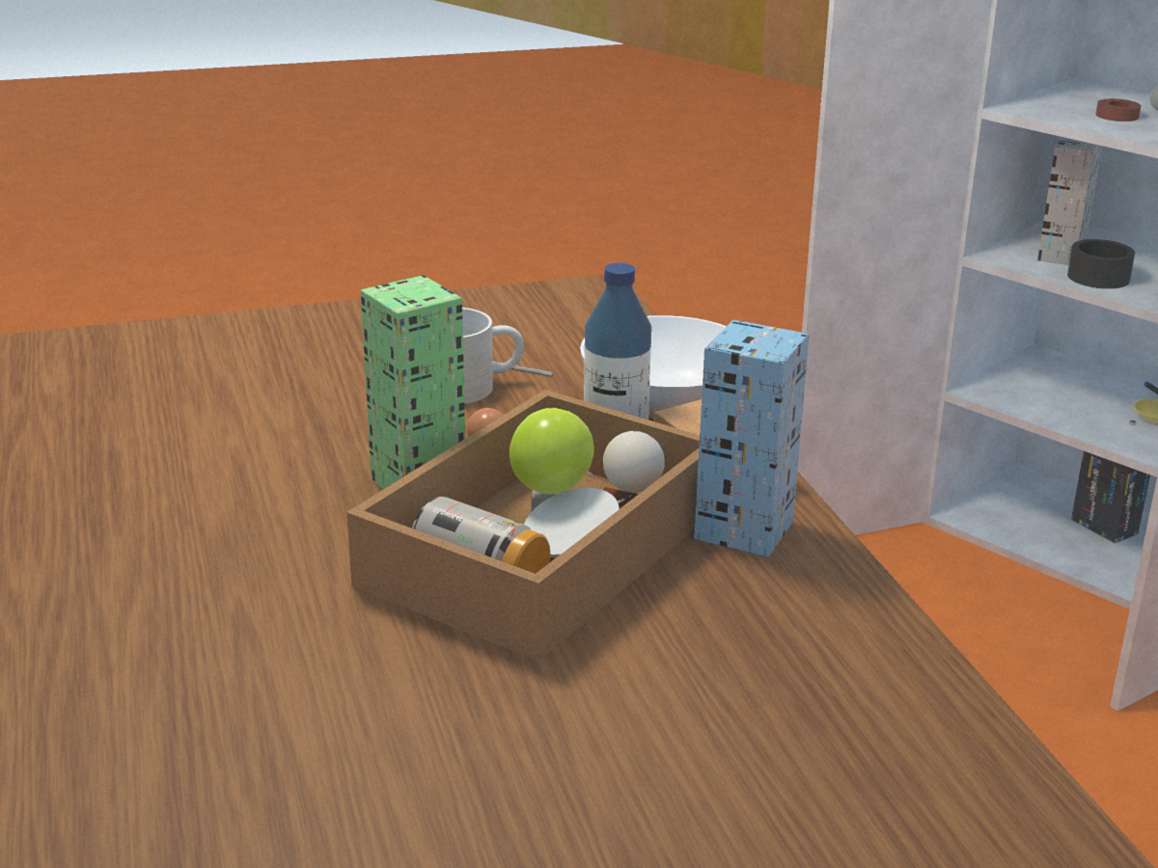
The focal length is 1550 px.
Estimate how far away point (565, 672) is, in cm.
124.9
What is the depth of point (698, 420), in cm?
152.3
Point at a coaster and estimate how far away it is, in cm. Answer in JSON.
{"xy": [570, 516], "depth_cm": 139.9}
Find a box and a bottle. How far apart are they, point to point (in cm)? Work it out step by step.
Box: at (412, 374), depth ≈ 142.7 cm
Bottle: at (619, 346), depth ≈ 150.4 cm
Offset across the image ≈ 19.5 cm
Depth offset = 150.4 - 142.7 = 7.7 cm
Straight-line distance = sqrt(offset across the image^2 + depth offset^2) = sqrt(19.5^2 + 7.7^2) = 21.0 cm
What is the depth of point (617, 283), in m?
1.493
